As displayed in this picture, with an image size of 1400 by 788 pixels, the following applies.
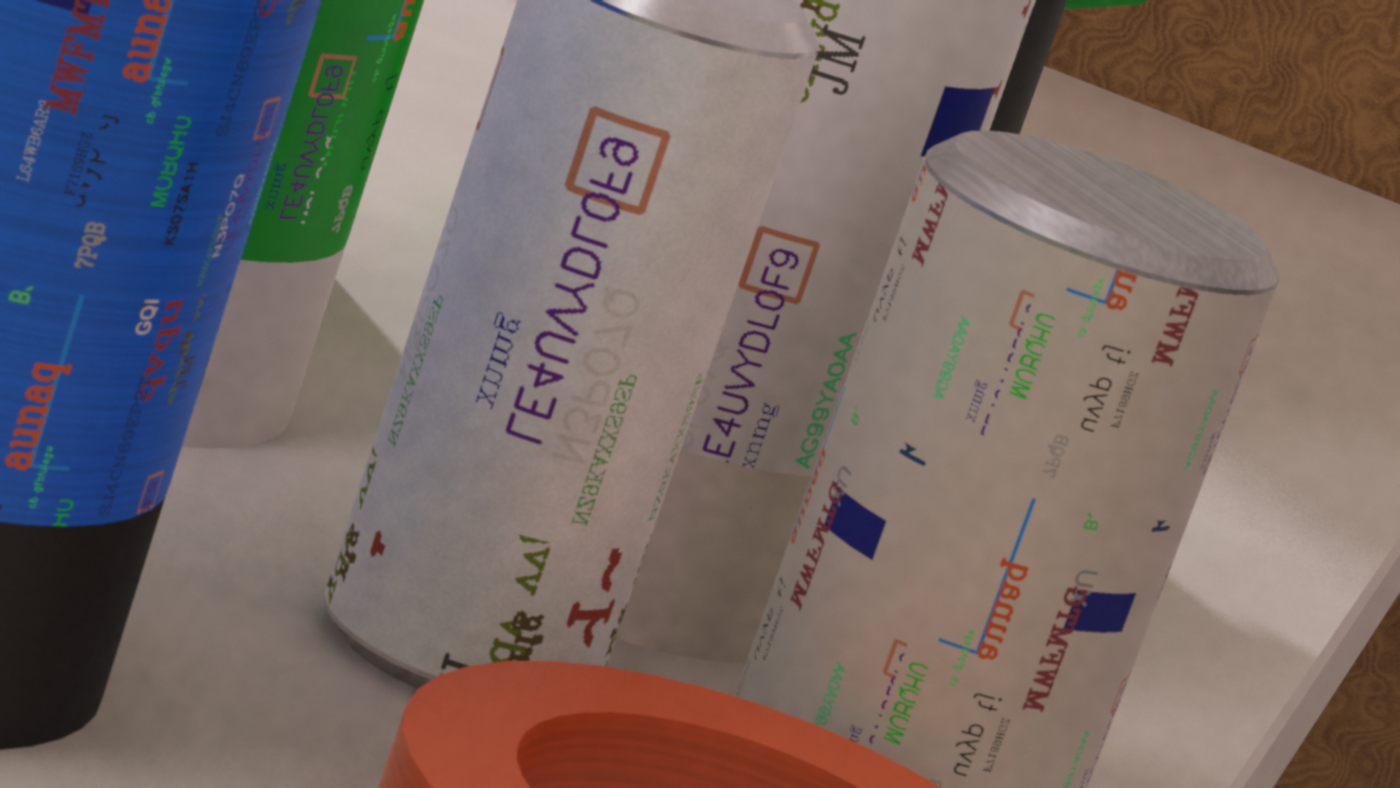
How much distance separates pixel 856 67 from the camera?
88.4 cm

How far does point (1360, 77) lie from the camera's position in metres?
1.551

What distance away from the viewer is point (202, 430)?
3.086 feet

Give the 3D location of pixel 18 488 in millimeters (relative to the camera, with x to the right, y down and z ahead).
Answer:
(-107, 15, 751)

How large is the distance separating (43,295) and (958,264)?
0.169 meters

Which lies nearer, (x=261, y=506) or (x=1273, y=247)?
(x=261, y=506)

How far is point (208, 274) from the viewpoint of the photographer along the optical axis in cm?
76.1

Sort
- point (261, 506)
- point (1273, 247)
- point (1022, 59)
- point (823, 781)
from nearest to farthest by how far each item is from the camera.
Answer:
1. point (823, 781)
2. point (261, 506)
3. point (1022, 59)
4. point (1273, 247)

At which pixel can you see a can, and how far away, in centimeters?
(1011,463), 82.4 centimeters

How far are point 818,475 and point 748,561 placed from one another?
0.214 ft

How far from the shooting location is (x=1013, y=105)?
3.629 ft

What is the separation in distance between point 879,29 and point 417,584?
135mm

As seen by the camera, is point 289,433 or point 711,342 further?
point 289,433

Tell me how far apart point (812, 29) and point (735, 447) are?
0.097 meters

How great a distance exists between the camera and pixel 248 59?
0.744 m

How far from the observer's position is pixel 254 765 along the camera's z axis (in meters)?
0.799

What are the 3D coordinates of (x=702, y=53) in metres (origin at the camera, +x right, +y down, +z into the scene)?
(0.000, -0.058, 0.819)

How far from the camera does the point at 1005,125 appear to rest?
43.58 inches
